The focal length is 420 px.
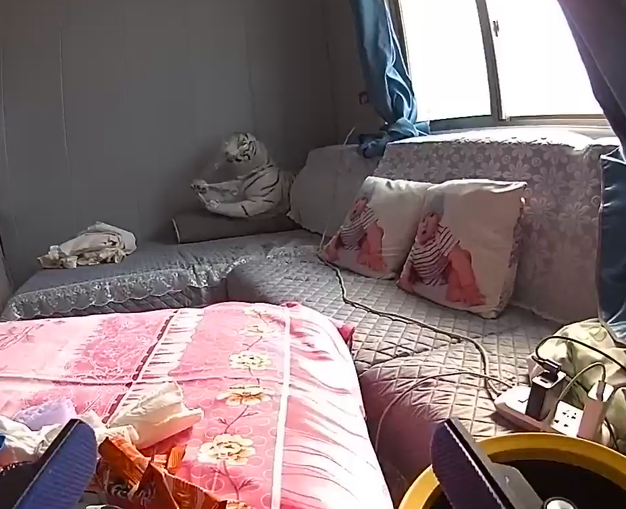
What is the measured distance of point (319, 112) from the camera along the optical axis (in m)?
2.759

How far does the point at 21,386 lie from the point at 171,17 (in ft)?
8.412

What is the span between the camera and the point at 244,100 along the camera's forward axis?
254.0 centimetres

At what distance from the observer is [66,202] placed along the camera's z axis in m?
2.162

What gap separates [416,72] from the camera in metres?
2.151

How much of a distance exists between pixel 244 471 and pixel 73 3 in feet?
9.404

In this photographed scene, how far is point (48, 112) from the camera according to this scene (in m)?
2.045

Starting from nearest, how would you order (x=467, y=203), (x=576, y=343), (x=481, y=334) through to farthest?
1. (x=576, y=343)
2. (x=481, y=334)
3. (x=467, y=203)

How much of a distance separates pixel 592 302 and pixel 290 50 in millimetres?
2461

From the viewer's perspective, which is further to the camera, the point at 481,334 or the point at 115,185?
the point at 115,185

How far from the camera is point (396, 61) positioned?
1.981 metres

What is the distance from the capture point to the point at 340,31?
2.512 m

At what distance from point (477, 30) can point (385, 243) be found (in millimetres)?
1233

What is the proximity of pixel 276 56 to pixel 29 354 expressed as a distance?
8.392 ft

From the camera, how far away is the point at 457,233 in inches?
43.63

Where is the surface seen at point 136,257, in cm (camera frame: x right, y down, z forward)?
(-85.0, 0.3, 189.0)

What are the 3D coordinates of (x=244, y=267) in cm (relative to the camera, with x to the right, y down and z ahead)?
(-25.7, 4.7, 155.9)

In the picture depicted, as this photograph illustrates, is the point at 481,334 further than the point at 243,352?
Yes

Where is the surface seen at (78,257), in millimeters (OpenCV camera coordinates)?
(-1155, -8, 1832)

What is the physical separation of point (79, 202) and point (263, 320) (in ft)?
6.884

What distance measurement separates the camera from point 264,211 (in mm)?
2429

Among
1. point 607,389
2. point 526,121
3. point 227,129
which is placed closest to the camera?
point 607,389

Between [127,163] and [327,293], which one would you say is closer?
[327,293]
